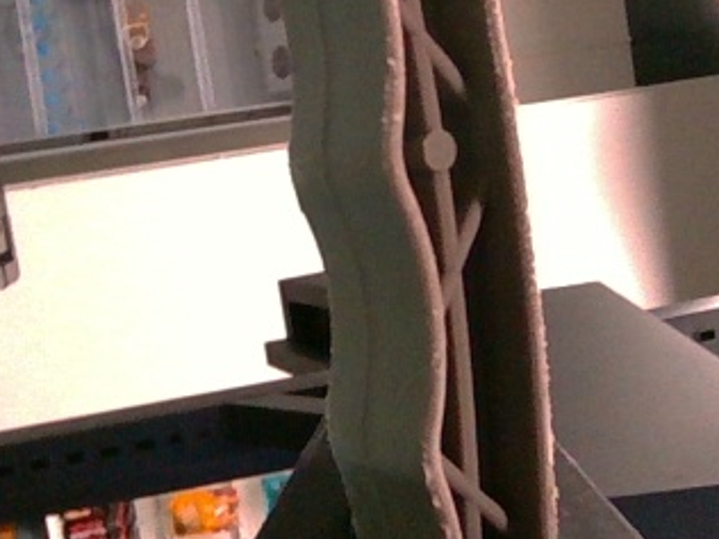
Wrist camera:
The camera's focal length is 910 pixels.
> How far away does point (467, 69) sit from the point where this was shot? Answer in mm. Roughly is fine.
71 mm
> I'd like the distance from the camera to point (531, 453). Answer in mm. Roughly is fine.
71 mm
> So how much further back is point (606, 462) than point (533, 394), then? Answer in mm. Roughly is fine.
250 mm
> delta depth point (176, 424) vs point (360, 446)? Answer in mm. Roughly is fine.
576 mm
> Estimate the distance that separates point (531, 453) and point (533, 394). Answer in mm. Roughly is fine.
5 mm
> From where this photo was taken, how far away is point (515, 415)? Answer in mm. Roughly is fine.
72 mm
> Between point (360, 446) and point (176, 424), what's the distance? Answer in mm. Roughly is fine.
598 mm
